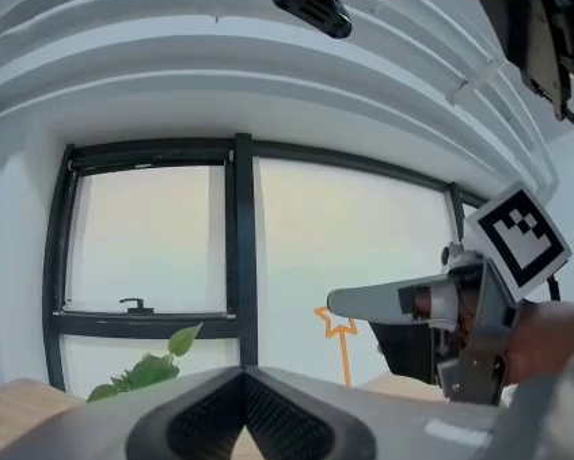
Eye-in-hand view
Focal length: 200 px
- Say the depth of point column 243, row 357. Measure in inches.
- 27.0 inches
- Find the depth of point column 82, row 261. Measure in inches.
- 24.4 inches
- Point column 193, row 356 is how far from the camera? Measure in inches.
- 26.8 inches
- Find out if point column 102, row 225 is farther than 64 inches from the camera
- No
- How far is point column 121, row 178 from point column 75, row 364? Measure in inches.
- 35.9 inches
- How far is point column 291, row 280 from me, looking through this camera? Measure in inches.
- 36.8 inches
